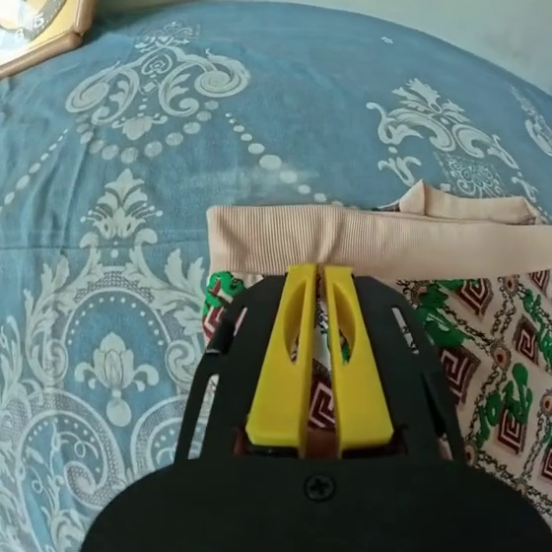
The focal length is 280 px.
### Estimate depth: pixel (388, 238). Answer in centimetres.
21.2 centimetres

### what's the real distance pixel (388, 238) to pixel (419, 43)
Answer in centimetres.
56.7 centimetres

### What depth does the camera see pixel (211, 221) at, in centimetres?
21.0 centimetres

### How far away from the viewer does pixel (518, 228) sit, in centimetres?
24.0 centimetres

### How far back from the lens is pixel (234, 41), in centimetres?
34.4 centimetres

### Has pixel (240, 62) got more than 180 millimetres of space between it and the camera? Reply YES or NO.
YES

